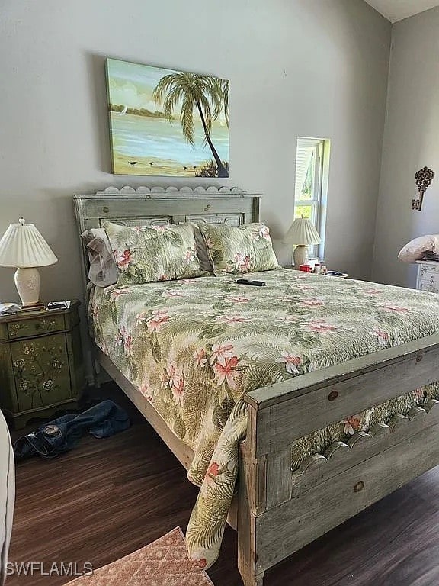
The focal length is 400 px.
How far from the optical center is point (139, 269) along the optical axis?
7.85 ft

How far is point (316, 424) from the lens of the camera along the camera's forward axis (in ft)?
3.89

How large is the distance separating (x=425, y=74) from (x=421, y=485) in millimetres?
3667

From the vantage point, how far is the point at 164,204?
113 inches

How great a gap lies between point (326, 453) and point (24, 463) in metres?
1.58

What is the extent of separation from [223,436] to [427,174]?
3.68 metres

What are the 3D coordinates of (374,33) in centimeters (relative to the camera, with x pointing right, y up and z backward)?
(150, 251, -383)

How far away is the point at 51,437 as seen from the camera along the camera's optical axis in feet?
6.88

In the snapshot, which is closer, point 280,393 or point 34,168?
point 280,393

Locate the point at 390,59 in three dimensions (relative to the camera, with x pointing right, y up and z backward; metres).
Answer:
(1.73, 2.35, -3.99)

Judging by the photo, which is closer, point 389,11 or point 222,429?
point 222,429

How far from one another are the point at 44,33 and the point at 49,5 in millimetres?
169

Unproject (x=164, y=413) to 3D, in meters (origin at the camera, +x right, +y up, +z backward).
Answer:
(-0.23, -0.50, -1.65)

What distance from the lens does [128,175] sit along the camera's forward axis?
9.13 feet

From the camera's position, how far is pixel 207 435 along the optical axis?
1297mm

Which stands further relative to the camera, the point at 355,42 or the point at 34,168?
the point at 355,42

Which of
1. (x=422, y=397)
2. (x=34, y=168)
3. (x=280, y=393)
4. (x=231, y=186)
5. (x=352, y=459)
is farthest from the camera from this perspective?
(x=231, y=186)

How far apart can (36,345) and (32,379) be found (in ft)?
0.66

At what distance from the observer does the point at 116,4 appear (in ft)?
8.48

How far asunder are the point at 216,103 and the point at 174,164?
23.9 inches

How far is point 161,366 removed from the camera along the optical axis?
1647 mm

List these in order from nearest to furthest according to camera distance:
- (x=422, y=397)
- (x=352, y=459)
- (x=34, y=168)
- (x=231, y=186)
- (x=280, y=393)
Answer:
(x=280, y=393)
(x=352, y=459)
(x=422, y=397)
(x=34, y=168)
(x=231, y=186)

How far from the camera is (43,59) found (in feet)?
7.89
